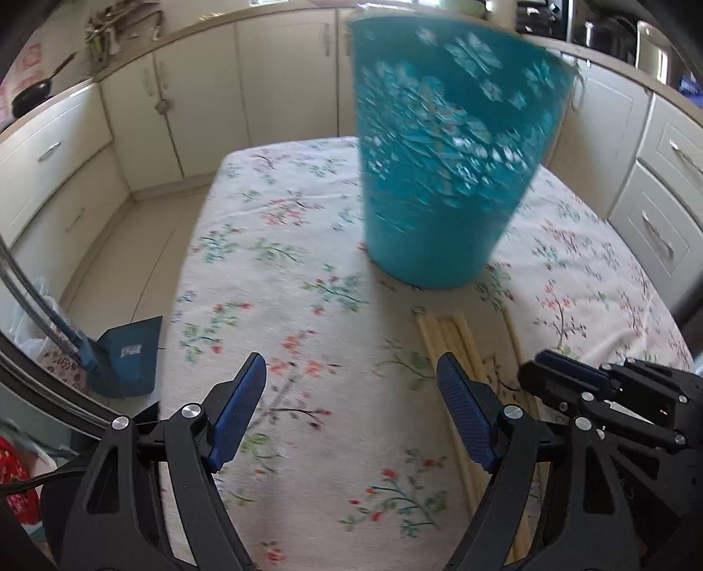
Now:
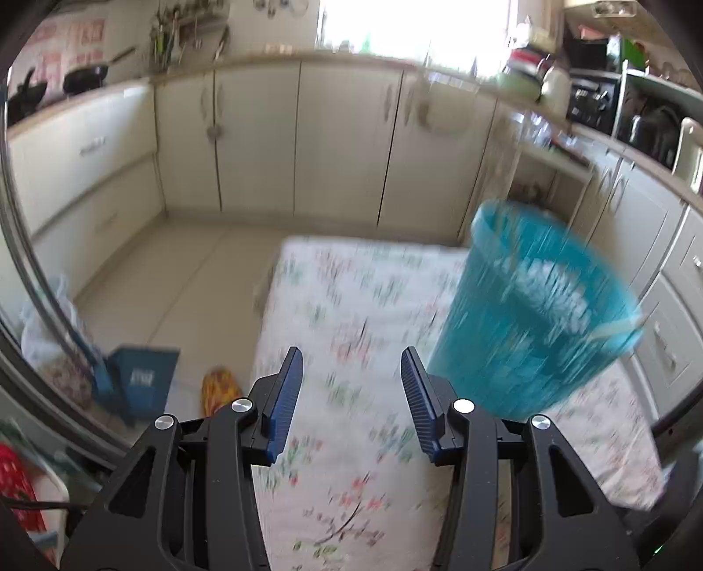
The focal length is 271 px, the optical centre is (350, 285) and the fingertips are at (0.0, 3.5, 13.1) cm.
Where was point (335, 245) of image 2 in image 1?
[271, 147]
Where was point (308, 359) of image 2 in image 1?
[238, 231]
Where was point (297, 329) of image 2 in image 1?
[228, 212]
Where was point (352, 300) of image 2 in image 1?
[286, 179]
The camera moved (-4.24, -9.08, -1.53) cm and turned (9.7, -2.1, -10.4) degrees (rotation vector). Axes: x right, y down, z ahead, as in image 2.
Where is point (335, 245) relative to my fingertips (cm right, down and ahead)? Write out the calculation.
Same point in image 1: (271, 147)
Lens distortion: too large to triangulate
Depth by eye ≈ 37.0 cm
Right of the camera = (x - centre x) × depth / focal length = (335 - 350) × 37.0 / 271 = -2.0 cm
Down from the camera = (y - centre y) × depth / focal length = (245 - 285) × 37.0 / 271 = -5.5 cm
From the fingertips = (right, down, depth) - fingertips = (-2.0, -5.5, 37.0) - (0.0, 3.5, 13.1) = (-2.0, -9.0, 23.9) cm
If I closed now, would that point be between the fingertips? no
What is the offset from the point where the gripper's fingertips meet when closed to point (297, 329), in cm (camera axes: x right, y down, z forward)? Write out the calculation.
Same point in image 1: (228, 212)
Lens distortion: too large to triangulate
Depth by eye ≈ 25.8 cm
Right of the camera ≈ -5.2 cm
Down from the camera ≈ 4.3 cm
From the fingertips = (right, down, depth) - fingertips = (-5.2, 4.3, 25.8) - (0.0, 3.5, 13.1) = (-5.2, 0.8, 12.7) cm
If I closed now, would that point be between the fingertips? no
